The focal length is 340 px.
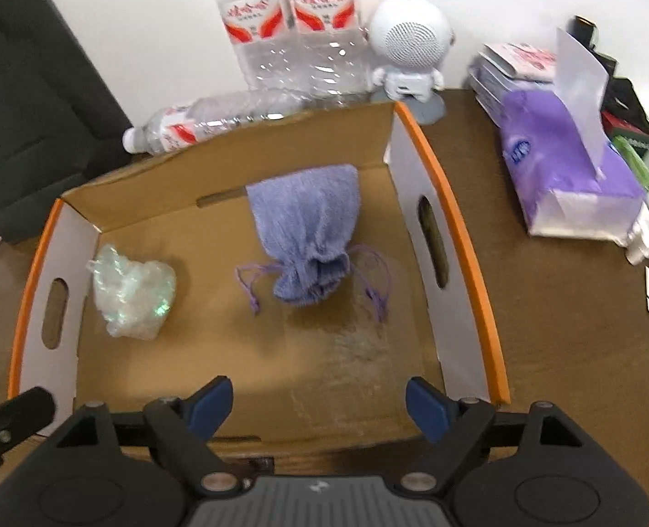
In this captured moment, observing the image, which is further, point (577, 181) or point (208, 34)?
point (208, 34)

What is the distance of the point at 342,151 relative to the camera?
26.9 cm

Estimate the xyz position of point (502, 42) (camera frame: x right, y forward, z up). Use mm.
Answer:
(203, 291, 263)

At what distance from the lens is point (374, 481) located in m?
0.053

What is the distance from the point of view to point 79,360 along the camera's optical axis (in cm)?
24.1

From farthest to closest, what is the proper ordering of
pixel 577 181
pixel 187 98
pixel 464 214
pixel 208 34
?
pixel 187 98 > pixel 208 34 > pixel 464 214 > pixel 577 181

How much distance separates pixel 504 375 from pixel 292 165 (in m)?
0.221

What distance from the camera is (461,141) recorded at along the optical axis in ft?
1.011

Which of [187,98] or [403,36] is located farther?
[187,98]

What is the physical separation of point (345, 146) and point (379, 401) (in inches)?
7.63

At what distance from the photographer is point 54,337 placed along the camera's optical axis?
0.223 metres

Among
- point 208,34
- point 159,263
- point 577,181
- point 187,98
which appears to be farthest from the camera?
point 187,98

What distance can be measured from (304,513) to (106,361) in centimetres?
26.8

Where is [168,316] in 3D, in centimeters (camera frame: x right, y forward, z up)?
(-12.5, 24.9, -4.0)

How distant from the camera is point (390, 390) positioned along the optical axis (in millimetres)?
202

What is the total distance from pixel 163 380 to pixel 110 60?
0.362 m

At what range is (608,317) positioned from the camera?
0.200 metres

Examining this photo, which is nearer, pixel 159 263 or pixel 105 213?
pixel 159 263

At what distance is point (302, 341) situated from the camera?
8.86 inches

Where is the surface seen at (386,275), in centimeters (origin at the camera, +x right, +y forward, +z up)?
(4.4, 24.1, -0.8)

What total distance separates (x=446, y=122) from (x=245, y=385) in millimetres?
318

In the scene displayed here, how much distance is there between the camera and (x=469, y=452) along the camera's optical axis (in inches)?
2.45

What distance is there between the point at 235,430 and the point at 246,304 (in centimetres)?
9.1
